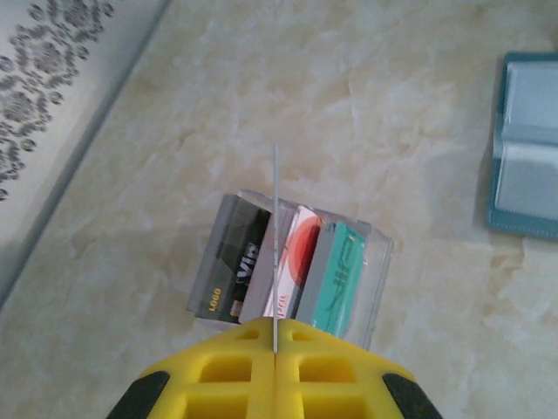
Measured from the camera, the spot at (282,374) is 2.5 in away.
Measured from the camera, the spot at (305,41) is 14.1 in away.
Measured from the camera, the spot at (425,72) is 12.4 in away.
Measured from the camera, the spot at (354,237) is 10.1 in away.
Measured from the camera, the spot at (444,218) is 10.9 in away.
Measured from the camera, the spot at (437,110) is 11.9 in away.
